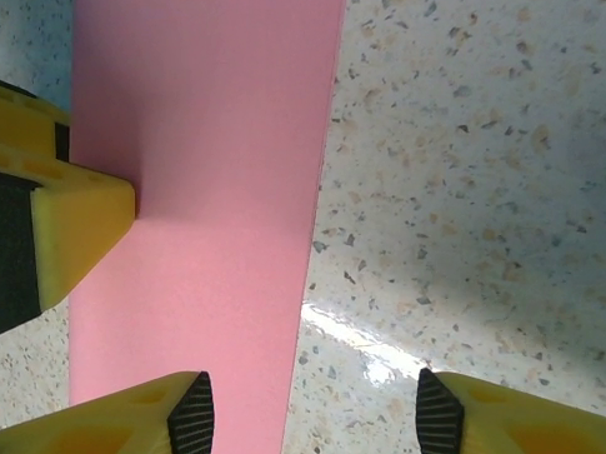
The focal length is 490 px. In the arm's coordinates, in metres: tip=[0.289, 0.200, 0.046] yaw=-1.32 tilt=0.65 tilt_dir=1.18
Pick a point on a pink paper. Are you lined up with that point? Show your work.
Pink paper: pixel (210, 9)
Going straight down, the gripper lands at: (394, 335)
Offset right in the picture ≈ -0.056 m
Offset up in the picture ≈ 0.091 m
Picture right, in the arm's axes = (cos(yaw), sin(yaw)) = (cos(-1.32), sin(-1.32)) = (0.248, -0.969)
Picture up, in the arm's axes = (-sin(yaw), cos(yaw)) = (0.969, 0.248)
Move = offset right × picture right + offset up × picture up = -0.056 × (0.248, -0.969) + 0.091 × (0.969, 0.248) = (0.074, 0.077) m
Goal = tip + move = (0.289, 0.200) + (0.074, 0.077) = (0.363, 0.277) m
Length of the move = √(0.074² + 0.077²) = 0.107 m
Lined up (within 0.02 m)? 0.107 ≥ 0.02, so no
